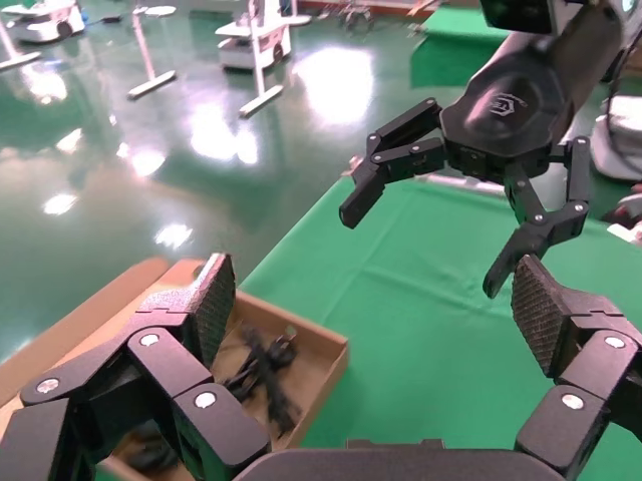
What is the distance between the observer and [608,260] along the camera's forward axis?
0.704 m

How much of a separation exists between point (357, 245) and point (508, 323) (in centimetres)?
27.7

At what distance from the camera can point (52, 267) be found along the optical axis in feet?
6.805

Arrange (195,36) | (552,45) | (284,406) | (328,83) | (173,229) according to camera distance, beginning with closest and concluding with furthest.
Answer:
(552,45) < (284,406) < (173,229) < (328,83) < (195,36)

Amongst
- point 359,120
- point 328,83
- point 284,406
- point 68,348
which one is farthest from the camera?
point 328,83

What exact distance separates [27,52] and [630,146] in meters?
5.266

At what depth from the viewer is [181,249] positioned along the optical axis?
2111mm

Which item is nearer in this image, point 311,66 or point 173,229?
point 173,229

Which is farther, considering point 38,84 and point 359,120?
point 38,84

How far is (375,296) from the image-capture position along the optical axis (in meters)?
0.667

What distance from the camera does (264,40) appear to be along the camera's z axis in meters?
3.855

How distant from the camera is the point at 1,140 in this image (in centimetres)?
304.3

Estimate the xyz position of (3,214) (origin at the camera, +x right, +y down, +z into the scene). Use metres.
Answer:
(-1.675, -0.134, 2.397)

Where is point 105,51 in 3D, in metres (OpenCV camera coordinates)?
(-2.160, -1.906, 4.527)

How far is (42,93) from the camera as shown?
3675 mm

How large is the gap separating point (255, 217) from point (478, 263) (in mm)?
1679

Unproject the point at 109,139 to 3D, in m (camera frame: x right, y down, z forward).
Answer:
(-1.412, -0.677, 3.014)

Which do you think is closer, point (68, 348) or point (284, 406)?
point (284, 406)

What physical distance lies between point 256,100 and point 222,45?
3.368 ft

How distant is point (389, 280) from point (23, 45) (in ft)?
18.170

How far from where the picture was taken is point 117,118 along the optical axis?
128.72 inches

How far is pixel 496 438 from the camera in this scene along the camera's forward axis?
0.488 meters

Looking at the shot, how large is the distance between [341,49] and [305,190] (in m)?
2.554
